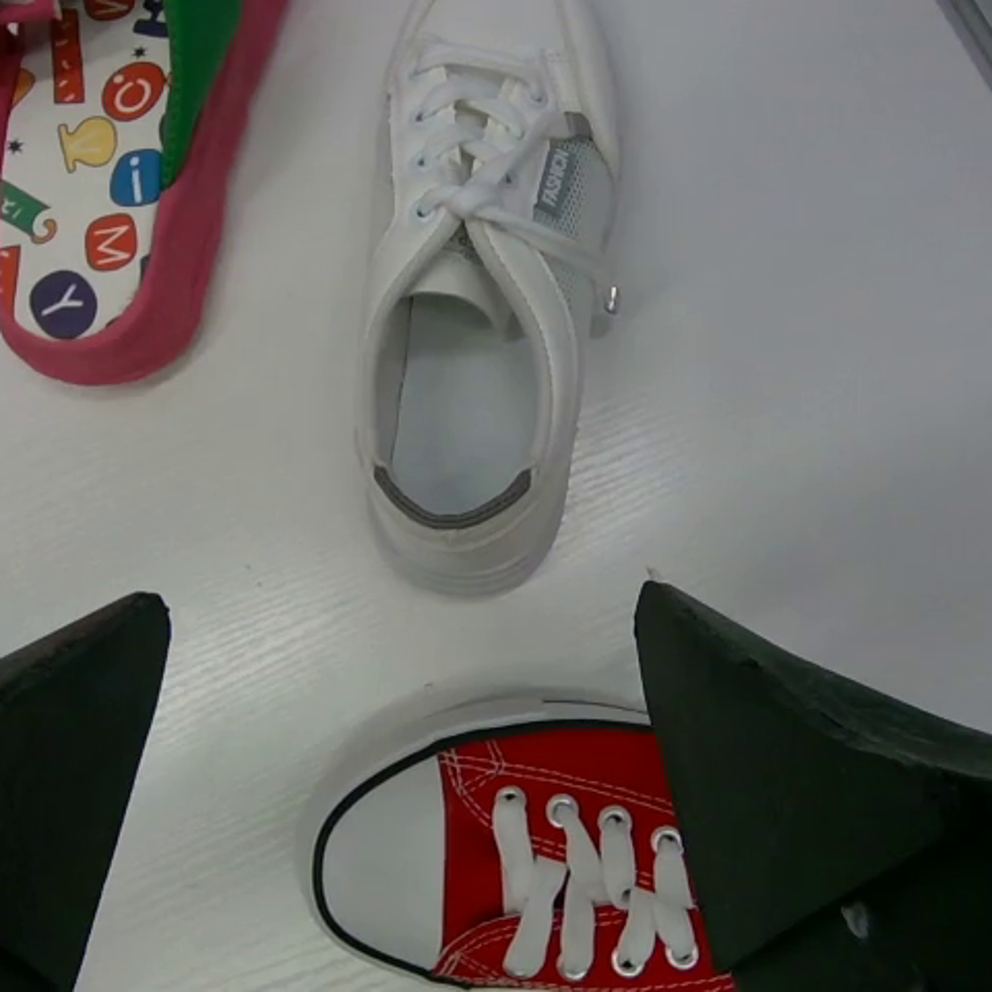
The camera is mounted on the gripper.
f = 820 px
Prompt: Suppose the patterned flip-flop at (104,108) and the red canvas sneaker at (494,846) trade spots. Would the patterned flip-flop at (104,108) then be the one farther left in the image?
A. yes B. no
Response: B. no

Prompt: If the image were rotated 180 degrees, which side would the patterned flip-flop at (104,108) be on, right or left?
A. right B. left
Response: A. right

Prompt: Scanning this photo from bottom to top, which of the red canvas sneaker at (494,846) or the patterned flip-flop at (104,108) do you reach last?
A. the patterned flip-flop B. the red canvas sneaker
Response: A. the patterned flip-flop

